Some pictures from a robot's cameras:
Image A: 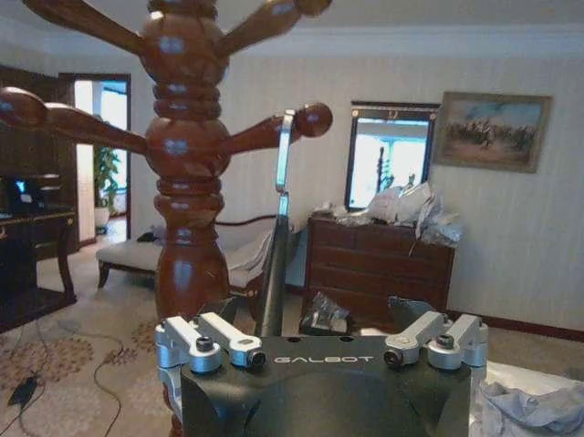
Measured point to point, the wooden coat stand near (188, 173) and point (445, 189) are 317 cm apart.
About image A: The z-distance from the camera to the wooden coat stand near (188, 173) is 35 cm.
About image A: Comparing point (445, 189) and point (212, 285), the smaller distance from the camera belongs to point (212, 285).
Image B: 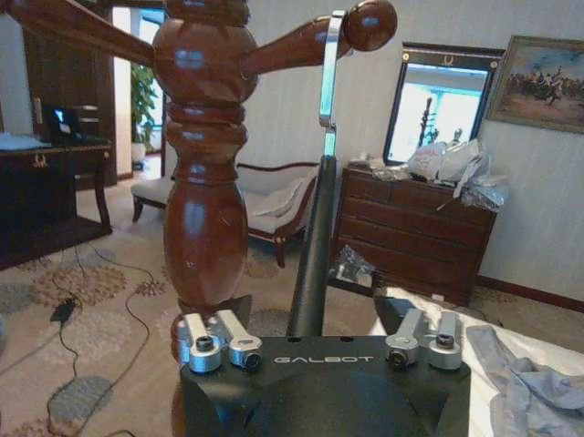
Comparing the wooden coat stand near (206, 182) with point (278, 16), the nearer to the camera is the wooden coat stand near (206, 182).
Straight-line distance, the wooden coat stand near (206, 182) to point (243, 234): 7 cm.
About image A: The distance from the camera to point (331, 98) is 329 cm.
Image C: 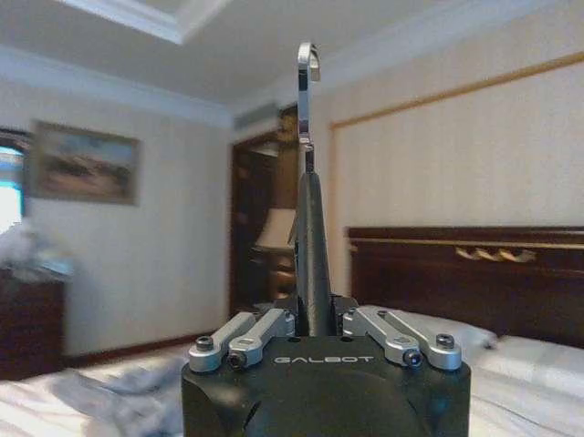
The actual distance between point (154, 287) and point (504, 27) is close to 334 cm.
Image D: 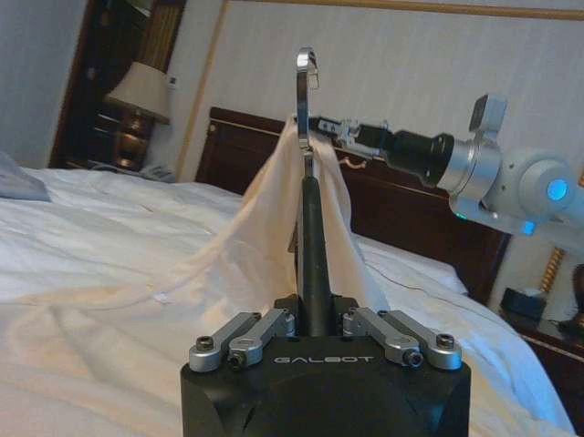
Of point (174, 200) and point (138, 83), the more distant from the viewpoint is point (138, 83).
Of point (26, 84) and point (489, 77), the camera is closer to point (489, 77).
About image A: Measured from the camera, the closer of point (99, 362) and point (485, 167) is point (99, 362).
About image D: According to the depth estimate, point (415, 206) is 188 cm from the camera.
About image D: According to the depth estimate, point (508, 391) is 69 cm from the camera.
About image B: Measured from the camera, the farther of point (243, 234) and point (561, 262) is point (561, 262).
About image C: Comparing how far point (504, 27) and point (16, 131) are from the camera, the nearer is point (504, 27).
